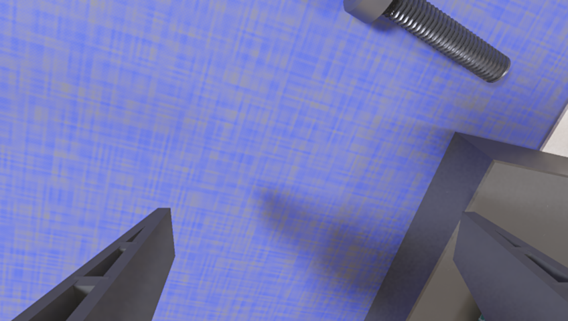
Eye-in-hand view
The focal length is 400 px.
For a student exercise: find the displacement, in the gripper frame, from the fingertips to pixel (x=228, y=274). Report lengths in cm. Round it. 4 to the left / 6 down / 6 forward
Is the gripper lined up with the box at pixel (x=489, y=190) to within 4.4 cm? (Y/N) N
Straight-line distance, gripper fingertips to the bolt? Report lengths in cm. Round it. 8
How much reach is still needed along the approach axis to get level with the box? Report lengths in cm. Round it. 4
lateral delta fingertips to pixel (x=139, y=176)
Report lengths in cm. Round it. 7 to the left
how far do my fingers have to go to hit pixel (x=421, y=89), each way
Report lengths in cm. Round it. 5 to the right / 3 up / 6 forward
